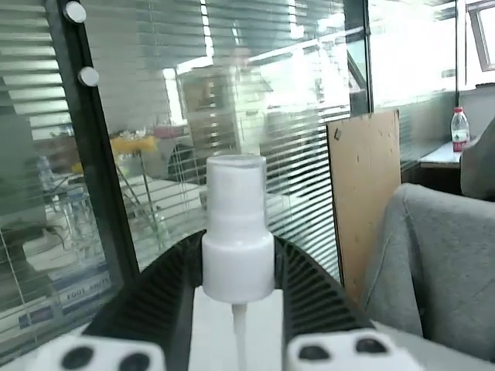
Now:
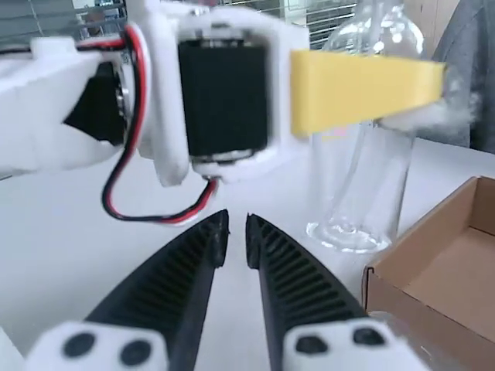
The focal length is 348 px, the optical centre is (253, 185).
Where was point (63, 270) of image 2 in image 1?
out of view
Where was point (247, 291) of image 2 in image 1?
out of view
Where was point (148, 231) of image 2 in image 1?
out of view
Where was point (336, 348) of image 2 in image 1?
on the gripper
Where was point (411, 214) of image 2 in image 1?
out of view
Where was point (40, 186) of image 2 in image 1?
out of view
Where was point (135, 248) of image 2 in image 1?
out of view
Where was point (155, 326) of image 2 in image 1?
on the gripper
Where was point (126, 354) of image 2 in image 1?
on the gripper
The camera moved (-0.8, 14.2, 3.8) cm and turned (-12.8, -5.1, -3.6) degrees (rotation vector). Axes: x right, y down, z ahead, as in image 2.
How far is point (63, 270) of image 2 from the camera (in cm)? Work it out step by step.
Match in image 1: out of view, so can't triangulate
Estimated depth ≈ 34.1 cm
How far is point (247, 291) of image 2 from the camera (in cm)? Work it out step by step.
Match in image 1: out of view, so can't triangulate
Estimated depth ≈ 28.9 cm
